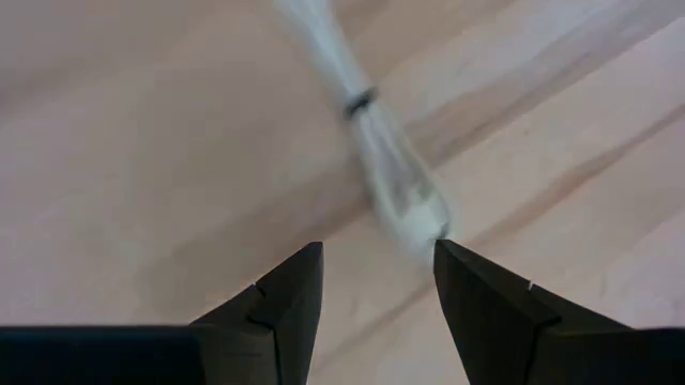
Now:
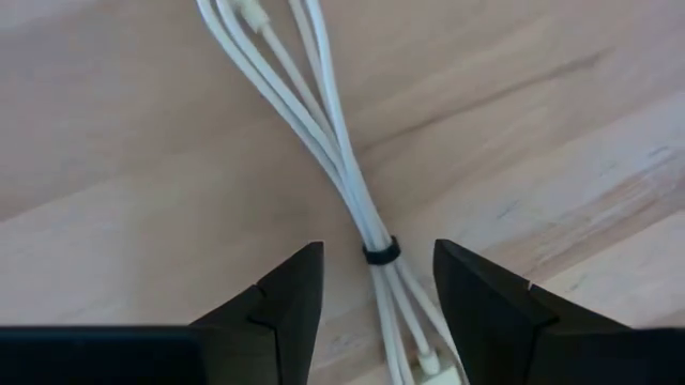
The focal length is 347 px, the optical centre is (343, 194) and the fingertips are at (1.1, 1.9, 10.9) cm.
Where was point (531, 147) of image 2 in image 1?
[474, 17]
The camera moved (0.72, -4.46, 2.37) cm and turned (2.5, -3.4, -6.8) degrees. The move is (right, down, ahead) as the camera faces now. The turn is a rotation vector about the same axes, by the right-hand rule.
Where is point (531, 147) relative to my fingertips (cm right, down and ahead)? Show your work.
In image 1: (474, 17)
Lens distortion: small
Corrected for the turn = (474, 17) rotated by (-2.5, 3.4, 6.8) degrees = (515, 49)
Shift in y = 49 − 147 = -98 px
Pixels from centre = 49 − 194 = -145 px
Depth = (focal length × move down − pixels from centre × move ahead) / shift = (347 × (-4.46) − (-145) × 2.37) / (-98) = (-1547.62 − (-343.65)) / (-98) = -1203.97 / (-98) = 12.3 cm
Right of the camera = (x − centre x) × depth / focal length = (531 − 343) × 12.3 / 347 = 6.7 cm
Down from the camera = (y − centre y) × depth / focal length = (147 − 194) × 12.3 / 347 = -1.7 cm
Offset = (right, down, depth) − fingertips = (6.7, -1.7, 12.3) − (1.1, 1.9, 10.9) = (5.6, -3.6, 1.4) cm
If I closed now, would that point be between the fingertips? no
